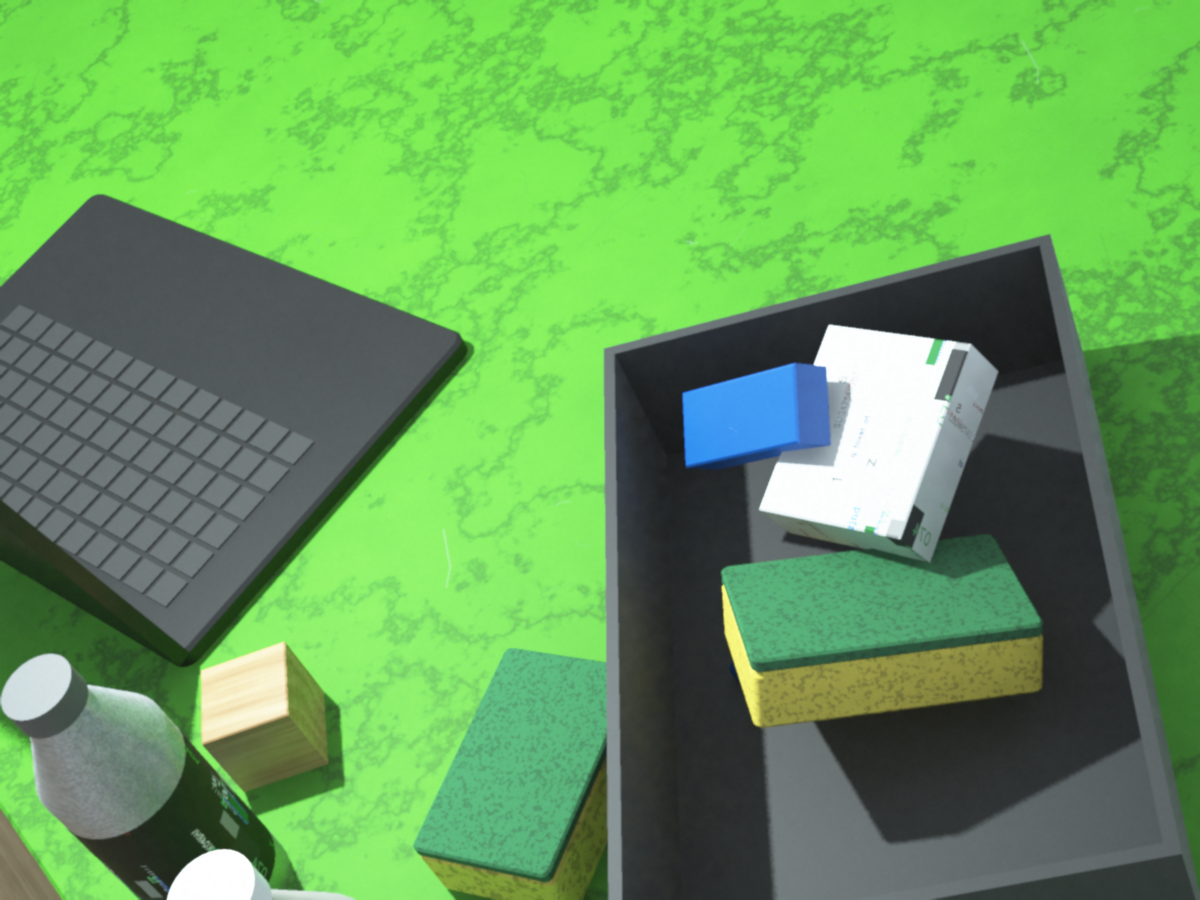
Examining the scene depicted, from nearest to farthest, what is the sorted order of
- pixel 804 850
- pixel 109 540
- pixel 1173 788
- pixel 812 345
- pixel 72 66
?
pixel 1173 788
pixel 804 850
pixel 812 345
pixel 109 540
pixel 72 66

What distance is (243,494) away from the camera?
1.075m

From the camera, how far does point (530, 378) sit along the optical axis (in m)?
1.076

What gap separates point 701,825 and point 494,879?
0.086m

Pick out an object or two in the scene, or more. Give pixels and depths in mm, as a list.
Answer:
- bottle (131, 781): 837 mm
- box (885, 443): 863 mm

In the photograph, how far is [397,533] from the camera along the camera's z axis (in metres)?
1.039

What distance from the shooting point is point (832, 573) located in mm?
859

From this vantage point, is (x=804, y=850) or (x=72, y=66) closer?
(x=804, y=850)

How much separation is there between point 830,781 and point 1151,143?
1.206 ft

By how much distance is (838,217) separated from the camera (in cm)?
107.3

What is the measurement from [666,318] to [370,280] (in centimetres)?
18.8

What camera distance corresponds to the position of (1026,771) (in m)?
0.834

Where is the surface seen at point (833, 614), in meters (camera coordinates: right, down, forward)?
(0.090, 0.063, 0.832)

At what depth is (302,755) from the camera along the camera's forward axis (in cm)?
95.4

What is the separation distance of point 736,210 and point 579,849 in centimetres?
37.8

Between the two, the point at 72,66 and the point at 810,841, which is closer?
the point at 810,841

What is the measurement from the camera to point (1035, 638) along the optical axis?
0.818 metres

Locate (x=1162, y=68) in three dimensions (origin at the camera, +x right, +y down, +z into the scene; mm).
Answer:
(276, -187, 1061)
